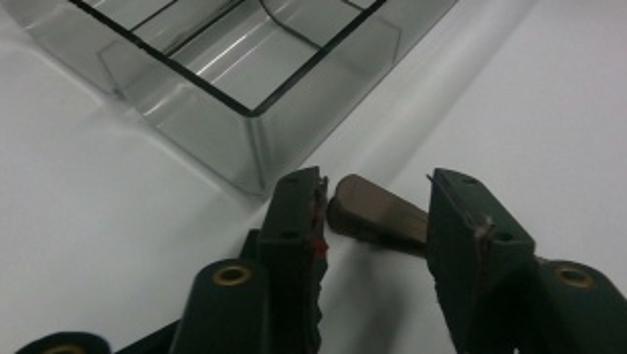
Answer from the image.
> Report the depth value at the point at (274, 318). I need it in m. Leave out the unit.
0.073
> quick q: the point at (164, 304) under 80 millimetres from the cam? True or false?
False.
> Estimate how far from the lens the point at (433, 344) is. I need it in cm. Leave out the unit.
11.0
